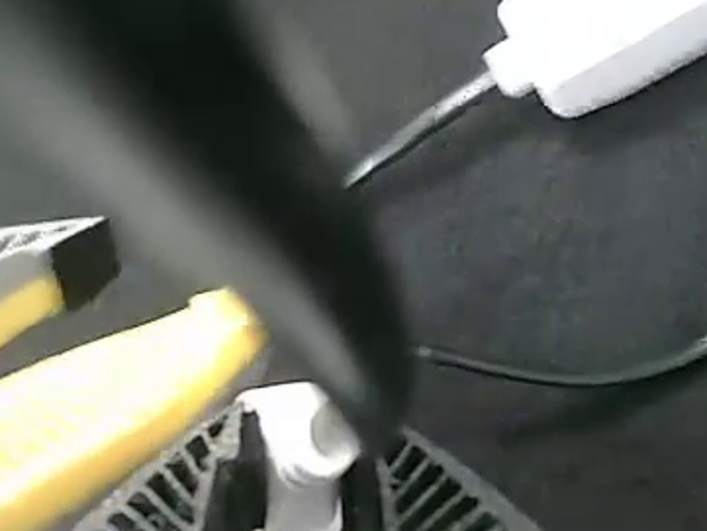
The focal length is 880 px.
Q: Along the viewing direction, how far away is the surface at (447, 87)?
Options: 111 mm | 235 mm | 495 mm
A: 235 mm
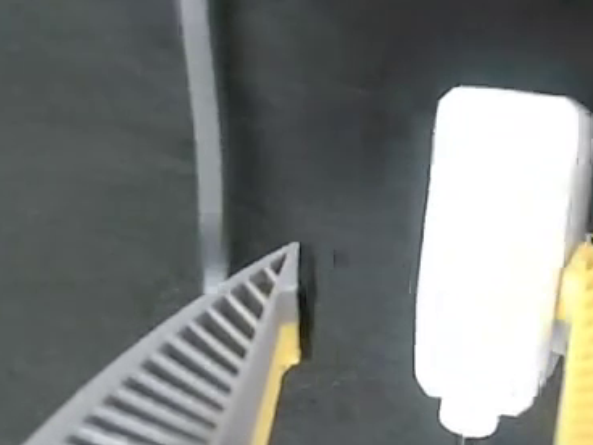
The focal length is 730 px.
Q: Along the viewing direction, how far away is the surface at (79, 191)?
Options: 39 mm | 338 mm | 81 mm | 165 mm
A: 165 mm
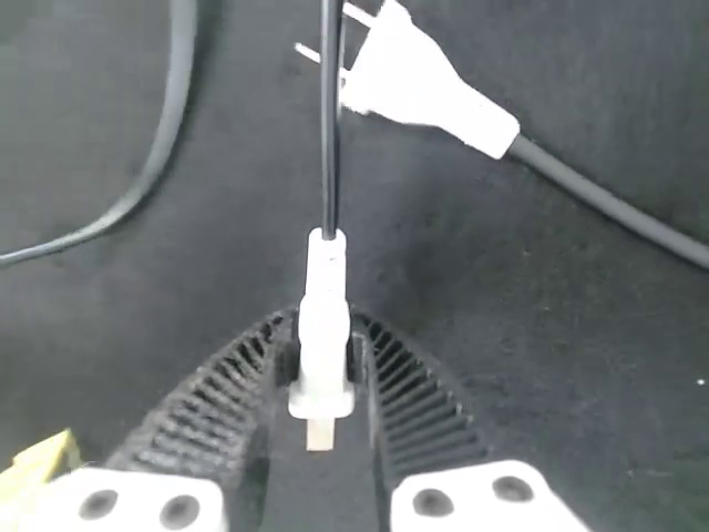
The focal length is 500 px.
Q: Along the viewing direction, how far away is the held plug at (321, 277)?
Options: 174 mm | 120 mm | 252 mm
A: 120 mm
